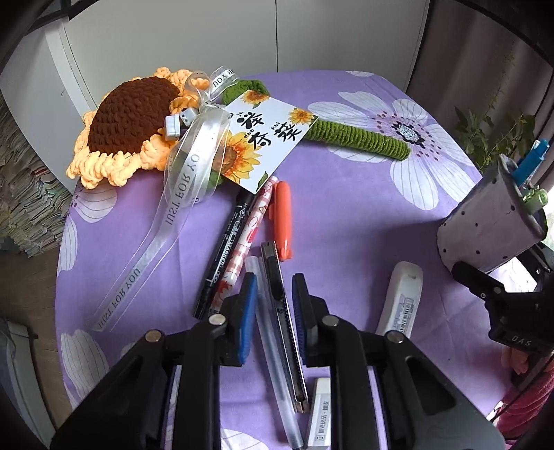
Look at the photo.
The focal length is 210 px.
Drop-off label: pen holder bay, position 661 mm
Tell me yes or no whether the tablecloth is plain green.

No, it isn't.

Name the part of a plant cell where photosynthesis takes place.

The chloroplast

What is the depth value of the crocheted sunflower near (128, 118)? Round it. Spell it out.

Sixteen centimetres

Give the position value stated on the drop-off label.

661 mm

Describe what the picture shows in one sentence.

A black gripper reaches over a table with a purple floral cloth, on which lie several pens and markers, a crocheted sunflower with a card and ribbon, and a pen holder at the right.

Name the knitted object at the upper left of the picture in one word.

Sunflower

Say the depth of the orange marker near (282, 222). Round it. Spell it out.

Sixteen centimetres

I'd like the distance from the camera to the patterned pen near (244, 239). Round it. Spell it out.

Fifteen centimetres

